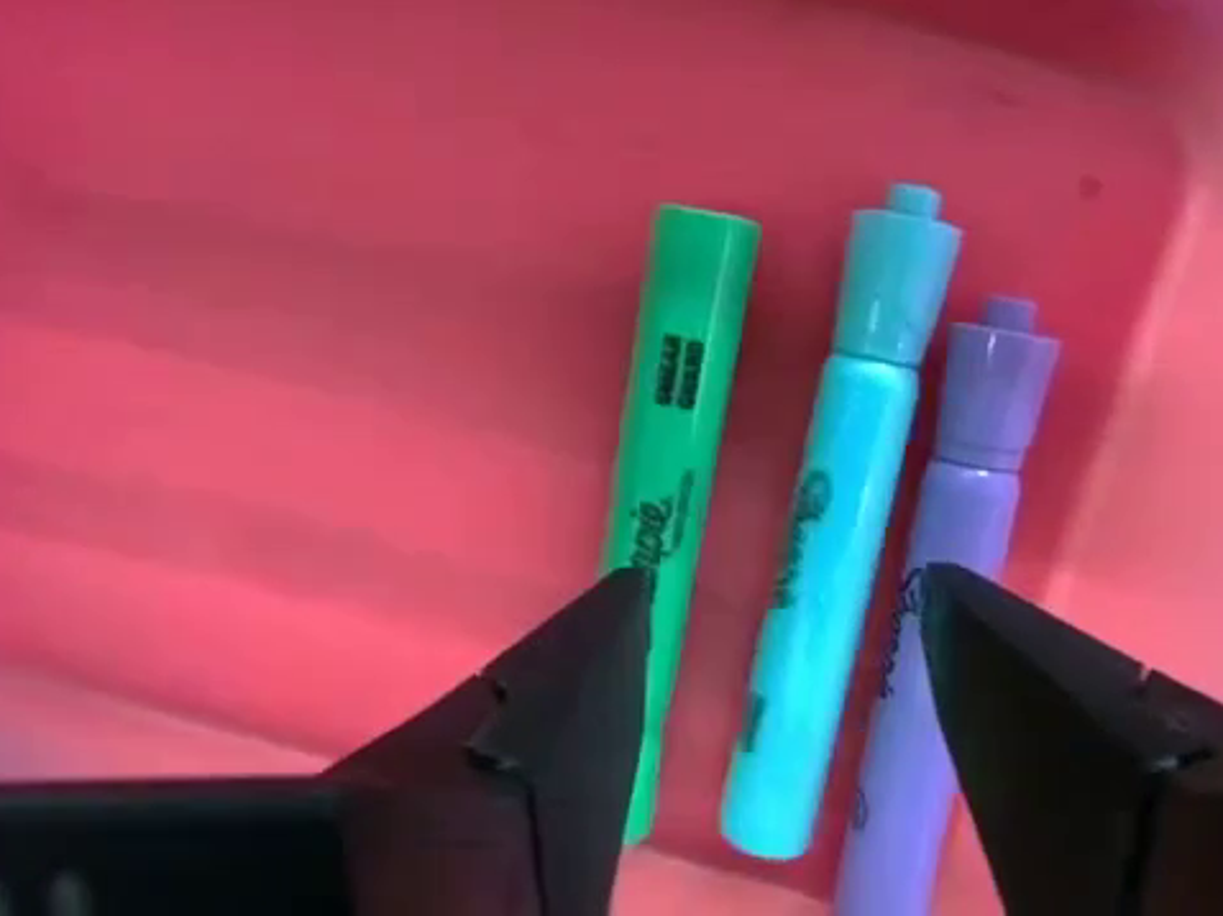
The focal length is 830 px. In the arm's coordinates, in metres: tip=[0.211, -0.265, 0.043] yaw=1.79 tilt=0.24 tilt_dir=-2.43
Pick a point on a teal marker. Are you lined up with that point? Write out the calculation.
Teal marker: pixel (817, 623)
Spot straight below the gripper: (800, 537)
Error right in the image ~ 0.004 m
Error up in the image ~ -0.015 m
Image right, in the arm's axes = (cos(yaw), sin(yaw)) = (cos(1.79), sin(1.79)) = (-0.217, 0.976)
Image up, in the arm's axes = (-sin(yaw), cos(yaw)) = (-0.976, -0.217)
Move = error right * image right + error up * image up = 0.004 * (-0.217, 0.976) + (-0.015) * (-0.976, -0.217) = (0.014, 0.007) m
Target = tip + move = (0.211, -0.265) + (0.014, 0.007) = (0.225, -0.258) m
Length of the move = sqrt(0.014**2 + 0.007**2) = 0.016 m
Lined up (within 0.02 m)? 0.016 < 0.02, so yes
